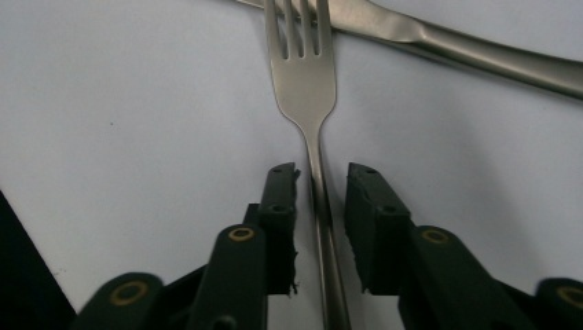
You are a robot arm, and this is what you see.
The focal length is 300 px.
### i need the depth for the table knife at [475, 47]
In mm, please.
I'd estimate 106 millimetres.

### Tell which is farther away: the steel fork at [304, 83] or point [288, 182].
The steel fork at [304, 83], I'd say.

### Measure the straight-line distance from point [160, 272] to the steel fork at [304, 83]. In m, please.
roughly 0.091 metres

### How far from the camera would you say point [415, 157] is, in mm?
110 millimetres from the camera.

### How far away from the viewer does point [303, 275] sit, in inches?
Close to 3.8 inches.

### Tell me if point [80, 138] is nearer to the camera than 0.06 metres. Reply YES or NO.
NO

